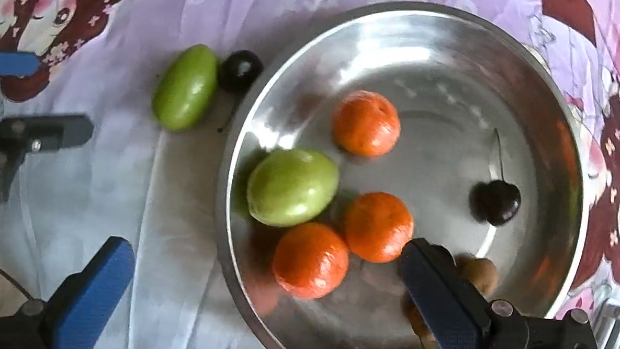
With x increasing to the right across the image, is the x-coordinate of the dark fruit at pixel column 494, row 202 less than that of the green mango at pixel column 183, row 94? No
To move the view from the dark fruit at pixel column 494, row 202 over to the green mango, should the frame pan right or left? Left
